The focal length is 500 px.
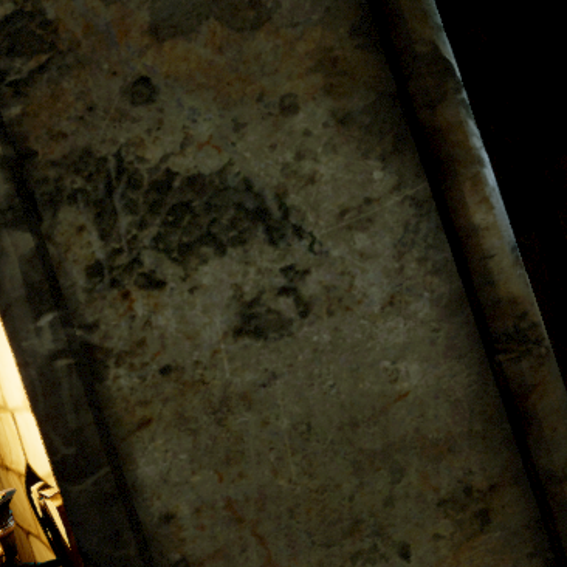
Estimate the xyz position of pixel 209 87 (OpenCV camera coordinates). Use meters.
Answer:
(-0.11, -0.31, 0.79)

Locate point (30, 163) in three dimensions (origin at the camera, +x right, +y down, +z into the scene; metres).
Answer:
(-0.40, -0.19, 0.82)

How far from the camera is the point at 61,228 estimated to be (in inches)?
32.2

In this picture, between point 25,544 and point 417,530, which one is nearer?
point 417,530

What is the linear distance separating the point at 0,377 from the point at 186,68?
181 centimetres

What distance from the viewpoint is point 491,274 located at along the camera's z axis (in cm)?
72

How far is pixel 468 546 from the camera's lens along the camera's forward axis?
2.55 feet

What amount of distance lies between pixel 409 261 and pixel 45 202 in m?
0.58

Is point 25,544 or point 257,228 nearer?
point 257,228

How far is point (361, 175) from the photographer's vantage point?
77 cm

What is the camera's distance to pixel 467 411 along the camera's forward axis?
771 millimetres

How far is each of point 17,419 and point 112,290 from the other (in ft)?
5.16

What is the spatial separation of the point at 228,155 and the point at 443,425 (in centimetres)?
55

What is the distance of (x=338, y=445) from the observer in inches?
31.1

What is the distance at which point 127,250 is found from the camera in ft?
2.65

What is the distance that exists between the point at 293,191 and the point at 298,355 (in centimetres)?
26

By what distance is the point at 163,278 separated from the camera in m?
0.81

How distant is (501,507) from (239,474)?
419 millimetres

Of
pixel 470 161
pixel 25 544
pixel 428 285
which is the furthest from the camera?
pixel 25 544

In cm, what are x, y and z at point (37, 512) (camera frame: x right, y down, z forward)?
(-101, 95, 222)

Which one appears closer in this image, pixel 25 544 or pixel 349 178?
pixel 349 178

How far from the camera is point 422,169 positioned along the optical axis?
76 cm

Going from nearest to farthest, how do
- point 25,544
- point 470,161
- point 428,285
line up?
point 470,161, point 428,285, point 25,544
